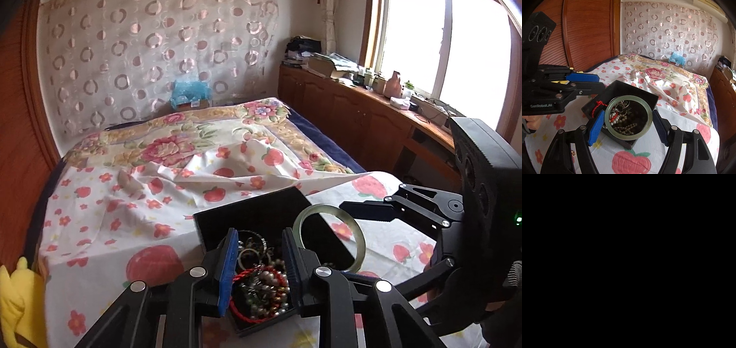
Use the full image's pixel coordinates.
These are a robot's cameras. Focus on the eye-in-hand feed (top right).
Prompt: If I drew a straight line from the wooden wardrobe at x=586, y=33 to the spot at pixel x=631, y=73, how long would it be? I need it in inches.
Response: Roughly 28.4 in

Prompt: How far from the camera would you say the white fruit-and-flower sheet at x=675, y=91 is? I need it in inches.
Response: Roughly 26.5 in

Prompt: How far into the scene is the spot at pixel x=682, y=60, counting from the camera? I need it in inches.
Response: Roughly 56.0 in

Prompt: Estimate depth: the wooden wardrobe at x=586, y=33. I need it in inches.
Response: Roughly 26.7 in

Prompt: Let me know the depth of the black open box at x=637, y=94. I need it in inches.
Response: Roughly 8.2 in

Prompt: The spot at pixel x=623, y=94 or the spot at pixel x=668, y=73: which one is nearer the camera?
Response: The spot at pixel x=623, y=94

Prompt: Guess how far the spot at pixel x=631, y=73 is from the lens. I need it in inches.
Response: Roughly 35.2 in

